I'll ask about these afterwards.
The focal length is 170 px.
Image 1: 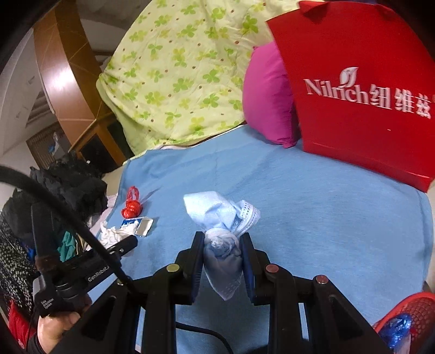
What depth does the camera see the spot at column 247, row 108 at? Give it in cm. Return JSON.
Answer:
{"estimate_cm": 54.5}
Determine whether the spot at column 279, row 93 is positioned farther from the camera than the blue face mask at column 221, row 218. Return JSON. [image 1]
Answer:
{"estimate": true}
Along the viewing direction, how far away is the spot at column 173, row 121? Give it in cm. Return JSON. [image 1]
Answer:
{"estimate_cm": 87.7}
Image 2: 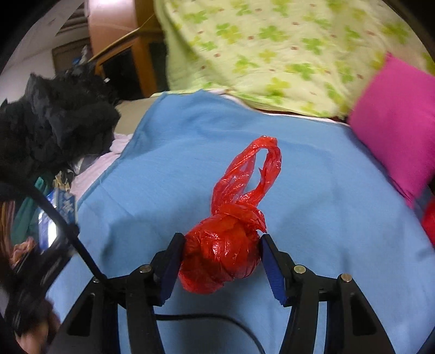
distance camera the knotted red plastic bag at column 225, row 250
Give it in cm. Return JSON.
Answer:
{"estimate_cm": 10.4}
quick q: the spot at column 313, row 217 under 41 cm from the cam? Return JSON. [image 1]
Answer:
{"estimate": true}
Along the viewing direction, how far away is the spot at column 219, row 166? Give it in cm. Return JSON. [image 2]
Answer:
{"estimate_cm": 30.6}
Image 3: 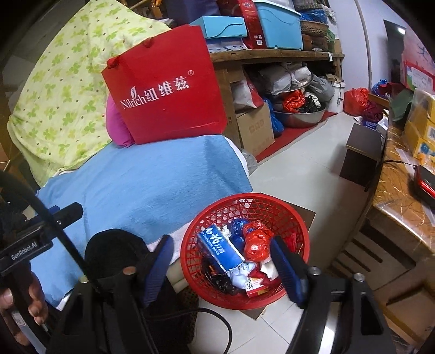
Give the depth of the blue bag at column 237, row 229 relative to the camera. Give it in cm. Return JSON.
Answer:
{"estimate_cm": 36.2}
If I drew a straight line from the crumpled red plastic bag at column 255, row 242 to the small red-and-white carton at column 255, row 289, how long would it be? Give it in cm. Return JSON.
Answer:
{"estimate_cm": 10.3}
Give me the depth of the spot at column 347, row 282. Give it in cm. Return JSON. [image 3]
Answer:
{"estimate_cm": 6.0}
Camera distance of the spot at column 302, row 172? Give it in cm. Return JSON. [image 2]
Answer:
{"estimate_cm": 26.6}
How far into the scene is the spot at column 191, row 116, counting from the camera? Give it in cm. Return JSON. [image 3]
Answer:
{"estimate_cm": 41.9}
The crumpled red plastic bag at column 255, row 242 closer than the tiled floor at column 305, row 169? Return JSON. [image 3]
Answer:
{"estimate": true}
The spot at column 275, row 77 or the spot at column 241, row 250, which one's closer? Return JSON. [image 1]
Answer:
{"estimate": "spot at column 241, row 250"}
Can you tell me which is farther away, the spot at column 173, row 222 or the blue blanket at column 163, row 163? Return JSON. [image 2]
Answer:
{"estimate": "blue blanket at column 163, row 163"}
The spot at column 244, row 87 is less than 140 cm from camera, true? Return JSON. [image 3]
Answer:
{"estimate": true}
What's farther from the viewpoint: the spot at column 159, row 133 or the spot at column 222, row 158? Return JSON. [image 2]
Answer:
{"estimate": "spot at column 159, row 133"}
